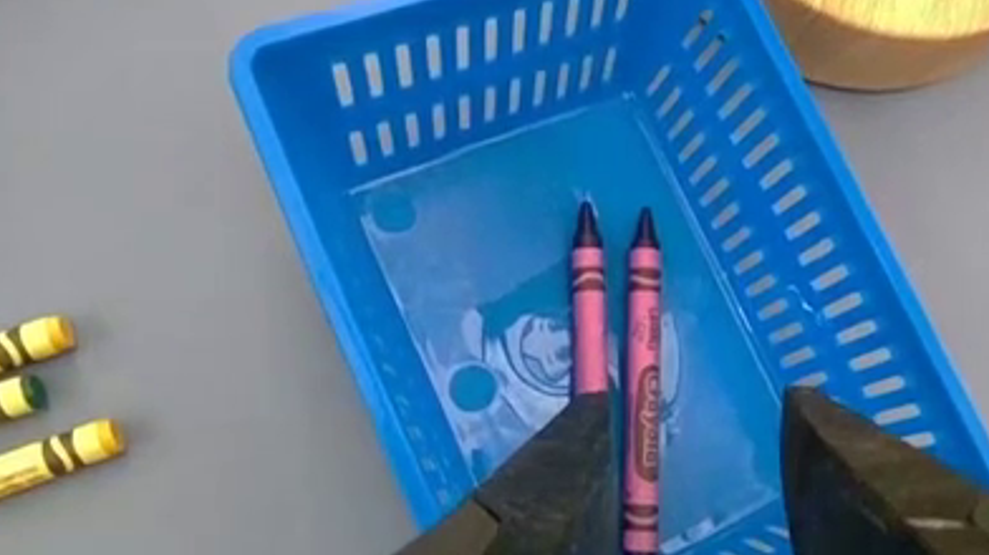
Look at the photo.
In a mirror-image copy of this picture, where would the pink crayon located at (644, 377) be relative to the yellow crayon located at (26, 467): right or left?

left

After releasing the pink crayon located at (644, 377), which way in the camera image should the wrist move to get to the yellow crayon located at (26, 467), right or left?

left

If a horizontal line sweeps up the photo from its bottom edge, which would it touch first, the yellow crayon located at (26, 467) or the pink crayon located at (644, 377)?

the yellow crayon

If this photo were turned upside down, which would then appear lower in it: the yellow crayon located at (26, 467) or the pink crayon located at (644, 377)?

the pink crayon

